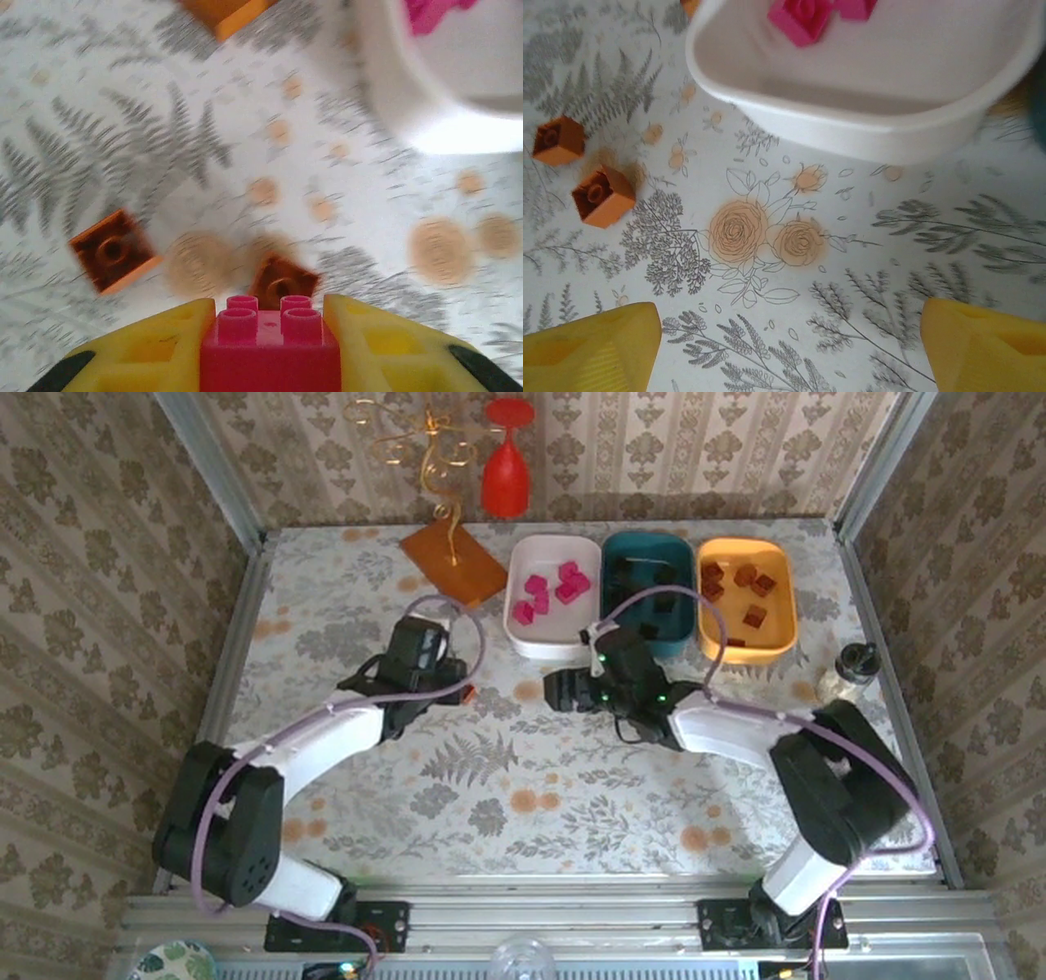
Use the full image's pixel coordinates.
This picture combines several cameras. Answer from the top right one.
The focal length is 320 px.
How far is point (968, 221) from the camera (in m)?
0.16
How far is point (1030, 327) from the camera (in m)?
0.07
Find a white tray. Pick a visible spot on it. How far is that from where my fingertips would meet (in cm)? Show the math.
Where the fingertips would meet: at (791, 317), depth ~ 9.3 cm
White tray: at (866, 122), depth ~ 11.9 cm
Forward = object depth - fingertip depth = 11.9 - 9.3 = 2.6 cm
Right of the fingertips ~ 2.9 cm
Down from the fingertips ~ -6.3 cm
Total distance = sqrt(forward**2 + right**2 + down**2) = sqrt(2.6**2 + 2.9**2 + (-6.3)**2) = 7.4 cm
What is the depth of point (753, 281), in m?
0.18
